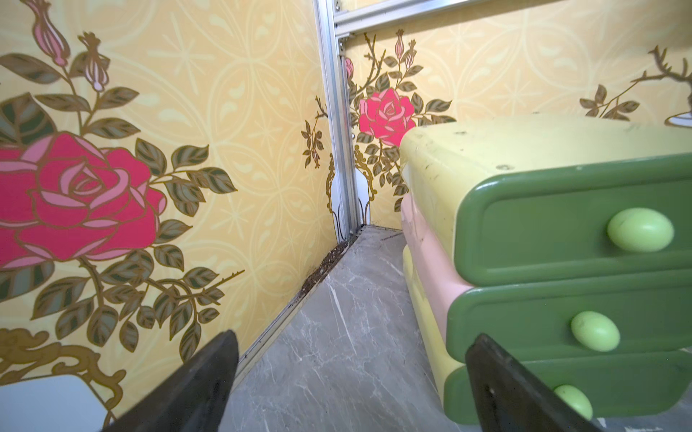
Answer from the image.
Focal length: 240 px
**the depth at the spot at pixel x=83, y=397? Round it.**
I'd estimate 8in.

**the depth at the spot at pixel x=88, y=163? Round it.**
I'd estimate 8in.

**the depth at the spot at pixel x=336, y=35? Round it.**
I'd estimate 18in.

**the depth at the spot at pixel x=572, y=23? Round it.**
I'd estimate 14in.

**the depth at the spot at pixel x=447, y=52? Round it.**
I'd estimate 17in.

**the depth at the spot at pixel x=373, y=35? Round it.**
I'd estimate 18in.

